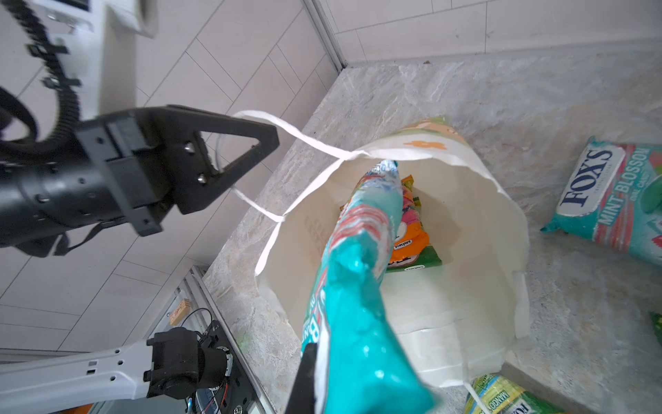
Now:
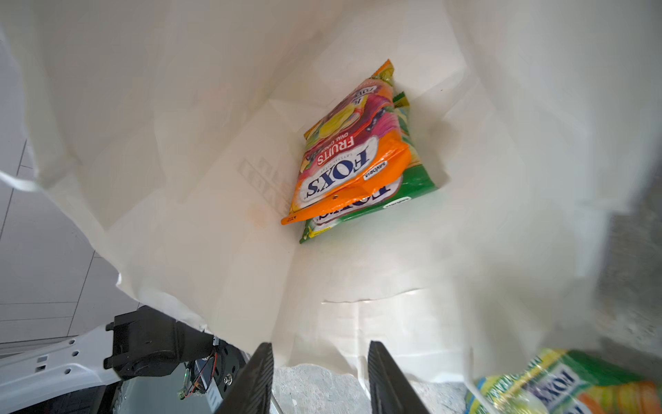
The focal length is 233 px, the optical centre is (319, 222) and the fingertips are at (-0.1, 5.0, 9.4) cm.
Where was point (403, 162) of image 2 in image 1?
[423, 243]
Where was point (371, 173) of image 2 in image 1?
[400, 246]
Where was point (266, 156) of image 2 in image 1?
[318, 217]
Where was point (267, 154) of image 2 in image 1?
[319, 216]
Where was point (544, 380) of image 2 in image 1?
[511, 409]
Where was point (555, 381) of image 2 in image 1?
[517, 410]
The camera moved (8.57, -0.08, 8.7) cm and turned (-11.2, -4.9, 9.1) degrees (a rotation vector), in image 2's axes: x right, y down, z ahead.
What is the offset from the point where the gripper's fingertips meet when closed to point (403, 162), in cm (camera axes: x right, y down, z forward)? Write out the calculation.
In image 1: (423, 243)
Lens distortion: small
Without the rotation = (423, 243) rotated by (11.2, 4.9, -9.1) degrees = (447, 178)
Disparity in x = 447 - 403 = 44 px
Pixels from centre = 447 - 319 = 128 px
Depth = (focal length × move right - pixels from centre × move ahead) / disparity = (233 × 8.57 - 128 × 8.7) / 44 = (1996.81 - 1113.6) / 44 = 883.21 / 44 = 20.1 cm
Right of the camera ≈ 7.4 cm
Down from the camera ≈ -4.9 cm
From the fingertips = (right, down, depth) - fingertips = (7.4, -4.9, 20.1) - (-0.1, 5.0, 9.4) = (7.5, -9.9, 10.7) cm
Between the fingers? no
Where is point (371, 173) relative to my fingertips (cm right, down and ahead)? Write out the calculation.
In image 1: (400, 246)
Lens distortion: small
Without the rotation = (400, 246) rotated by (11.2, 4.9, -9.1) degrees = (423, 185)
Disparity in x = 423 - 371 = 52 px
Pixels from centre = 423 - 319 = 104 px
Depth = (focal length × move right - pixels from centre × move ahead) / disparity = (233 × 8.57 - 104 × 8.7) / 52 = (1996.81 - 904.8) / 52 = 1092.01 / 52 = 21.0 cm
Right of the camera ≈ 4.8 cm
Down from the camera ≈ -4.2 cm
From the fingertips = (right, down, depth) - fingertips = (4.8, -4.2, 21.0) - (-0.1, 5.0, 9.4) = (4.9, -9.2, 11.6) cm
Between the fingers? no
